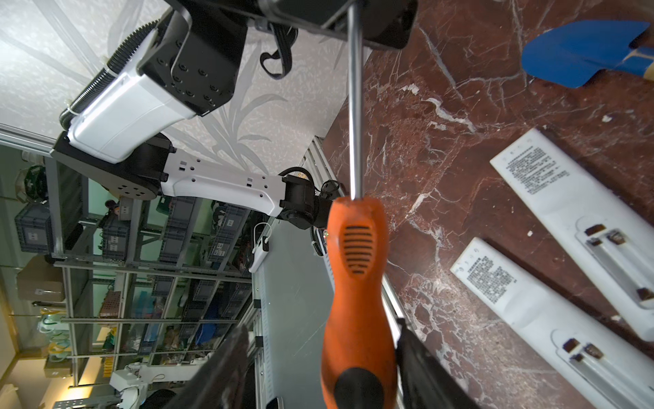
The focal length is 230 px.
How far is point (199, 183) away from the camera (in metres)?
0.371

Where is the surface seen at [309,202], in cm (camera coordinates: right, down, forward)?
(-1.9, -0.6, 45.8)

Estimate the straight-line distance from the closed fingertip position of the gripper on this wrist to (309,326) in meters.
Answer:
0.480

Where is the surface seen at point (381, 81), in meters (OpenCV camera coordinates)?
(0.140, -0.262, 0.517)

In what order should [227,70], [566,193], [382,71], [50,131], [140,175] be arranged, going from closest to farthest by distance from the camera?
1. [227,70]
2. [566,193]
3. [140,175]
4. [382,71]
5. [50,131]

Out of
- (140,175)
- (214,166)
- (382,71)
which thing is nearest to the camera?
(140,175)

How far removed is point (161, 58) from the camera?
177mm

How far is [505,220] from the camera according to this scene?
25.8 cm

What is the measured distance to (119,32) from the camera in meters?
0.496

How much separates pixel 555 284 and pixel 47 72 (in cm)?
93.7

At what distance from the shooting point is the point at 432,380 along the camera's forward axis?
0.064m

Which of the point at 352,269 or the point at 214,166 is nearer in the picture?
the point at 352,269

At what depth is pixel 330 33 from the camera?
88 mm

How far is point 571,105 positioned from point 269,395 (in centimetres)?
78.3

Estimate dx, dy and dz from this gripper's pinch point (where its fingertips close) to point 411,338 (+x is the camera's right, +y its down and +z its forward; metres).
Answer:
(0.033, -0.008, -0.015)

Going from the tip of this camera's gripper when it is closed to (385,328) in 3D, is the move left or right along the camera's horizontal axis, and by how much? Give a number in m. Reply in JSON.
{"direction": "right", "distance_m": 0.025}

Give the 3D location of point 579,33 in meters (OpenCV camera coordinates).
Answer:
(0.269, -0.167, 0.238)

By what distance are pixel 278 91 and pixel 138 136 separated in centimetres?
46.3

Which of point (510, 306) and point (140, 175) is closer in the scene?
point (510, 306)

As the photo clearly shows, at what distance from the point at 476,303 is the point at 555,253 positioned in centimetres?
8.8

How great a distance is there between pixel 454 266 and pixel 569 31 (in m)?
0.267

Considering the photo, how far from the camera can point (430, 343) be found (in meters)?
0.298

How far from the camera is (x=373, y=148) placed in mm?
486

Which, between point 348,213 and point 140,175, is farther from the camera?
point 140,175

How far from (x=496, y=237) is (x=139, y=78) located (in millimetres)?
381

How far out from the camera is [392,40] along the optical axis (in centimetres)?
10.5

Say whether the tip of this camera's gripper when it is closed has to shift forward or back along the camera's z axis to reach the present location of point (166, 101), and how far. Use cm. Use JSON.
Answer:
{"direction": "forward", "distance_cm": 11.2}
